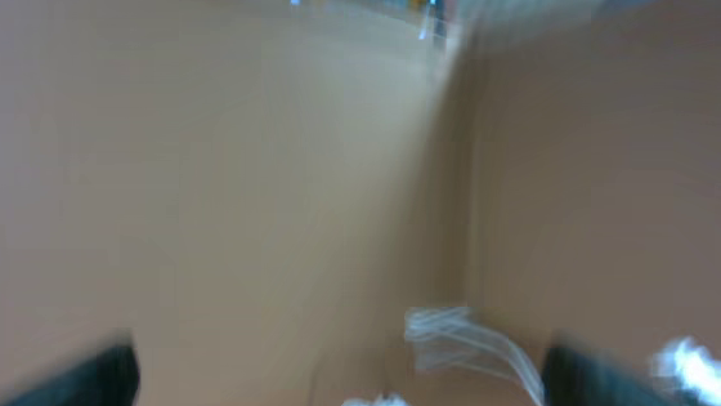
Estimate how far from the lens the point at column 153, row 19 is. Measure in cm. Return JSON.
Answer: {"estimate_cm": 58}
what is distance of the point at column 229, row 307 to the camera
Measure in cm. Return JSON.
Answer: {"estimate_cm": 68}
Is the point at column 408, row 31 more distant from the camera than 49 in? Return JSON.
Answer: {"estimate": false}
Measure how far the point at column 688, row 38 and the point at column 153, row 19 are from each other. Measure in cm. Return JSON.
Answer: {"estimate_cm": 80}
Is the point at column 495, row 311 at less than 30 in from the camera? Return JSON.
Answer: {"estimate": false}
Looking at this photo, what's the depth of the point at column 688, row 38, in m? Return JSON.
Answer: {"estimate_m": 0.66}
